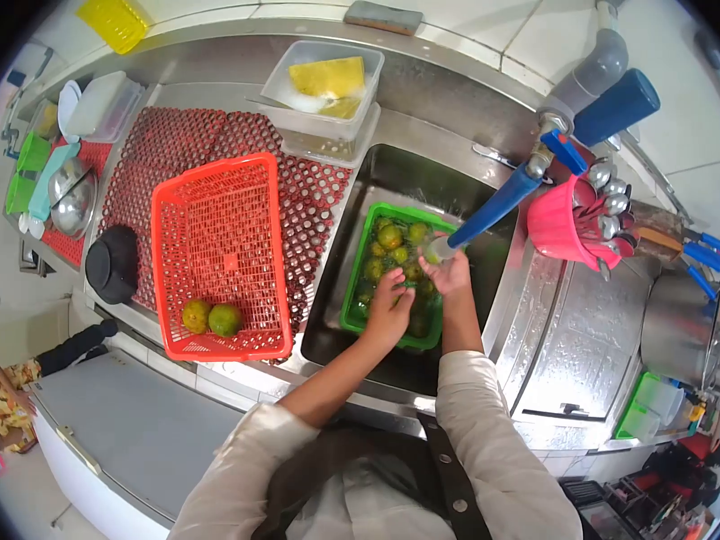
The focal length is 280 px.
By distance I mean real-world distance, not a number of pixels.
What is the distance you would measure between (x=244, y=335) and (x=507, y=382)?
50.8cm

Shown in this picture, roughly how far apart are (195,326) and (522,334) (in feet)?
1.942

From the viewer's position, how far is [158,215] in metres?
0.375

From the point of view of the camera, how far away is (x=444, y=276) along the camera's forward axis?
504mm

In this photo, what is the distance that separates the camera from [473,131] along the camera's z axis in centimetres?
42.7

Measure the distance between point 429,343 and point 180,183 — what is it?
0.635m

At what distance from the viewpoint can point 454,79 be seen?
0.984 feet

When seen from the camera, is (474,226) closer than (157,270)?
Yes

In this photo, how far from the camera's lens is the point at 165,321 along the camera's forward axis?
1.225ft

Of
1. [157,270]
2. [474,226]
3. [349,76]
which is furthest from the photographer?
[157,270]

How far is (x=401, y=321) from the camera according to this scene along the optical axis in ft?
1.190

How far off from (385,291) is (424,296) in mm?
308

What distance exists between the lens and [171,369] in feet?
4.764

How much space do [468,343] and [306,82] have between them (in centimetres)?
48.1

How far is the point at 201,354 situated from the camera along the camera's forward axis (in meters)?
0.369

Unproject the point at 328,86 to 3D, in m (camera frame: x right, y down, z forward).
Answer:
(-0.047, -0.266, 0.332)

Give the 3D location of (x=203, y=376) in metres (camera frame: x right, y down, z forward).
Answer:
(-0.990, 0.642, 1.439)

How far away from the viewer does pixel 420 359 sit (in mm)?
703

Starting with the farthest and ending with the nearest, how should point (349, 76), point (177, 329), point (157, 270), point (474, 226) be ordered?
point (177, 329) → point (157, 270) → point (349, 76) → point (474, 226)

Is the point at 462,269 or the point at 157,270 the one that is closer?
the point at 157,270

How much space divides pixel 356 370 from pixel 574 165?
1.045 ft

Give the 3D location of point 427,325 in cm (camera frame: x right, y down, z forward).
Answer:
(16.5, 13.6, 65.3)
